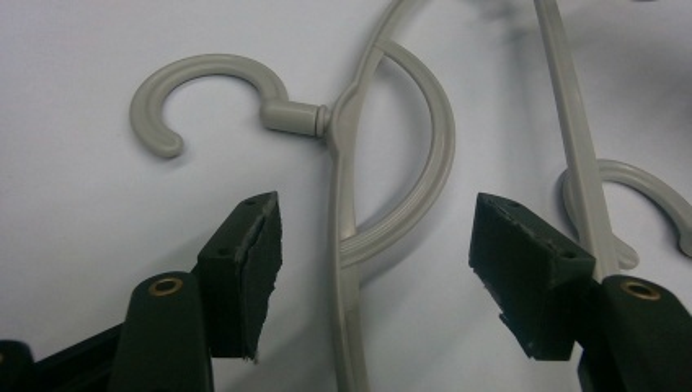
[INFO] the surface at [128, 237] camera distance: 5.1 inches
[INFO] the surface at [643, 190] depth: 6.7 inches
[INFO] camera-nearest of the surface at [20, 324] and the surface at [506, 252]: the surface at [506, 252]
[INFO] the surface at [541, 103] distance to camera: 7.7 inches
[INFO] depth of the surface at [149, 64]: 6.7 inches
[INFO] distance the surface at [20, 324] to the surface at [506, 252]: 5.7 inches
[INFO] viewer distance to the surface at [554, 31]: 8.2 inches
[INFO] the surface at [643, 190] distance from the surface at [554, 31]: 4.1 inches
